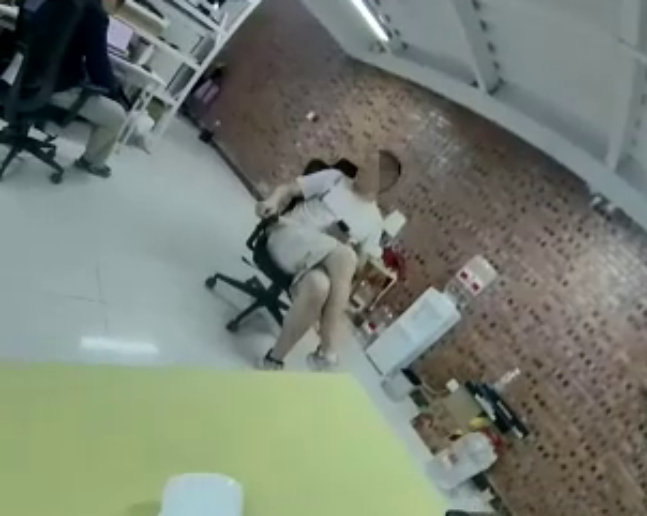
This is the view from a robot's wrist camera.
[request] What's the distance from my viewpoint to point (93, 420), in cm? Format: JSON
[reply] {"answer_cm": 22.5}
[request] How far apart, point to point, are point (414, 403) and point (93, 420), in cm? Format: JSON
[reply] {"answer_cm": 283.6}
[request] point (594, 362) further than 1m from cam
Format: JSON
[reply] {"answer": true}
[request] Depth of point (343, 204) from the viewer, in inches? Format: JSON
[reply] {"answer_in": 73.2}
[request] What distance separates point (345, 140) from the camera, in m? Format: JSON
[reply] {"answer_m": 4.030}
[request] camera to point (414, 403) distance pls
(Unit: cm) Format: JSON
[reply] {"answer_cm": 260.5}
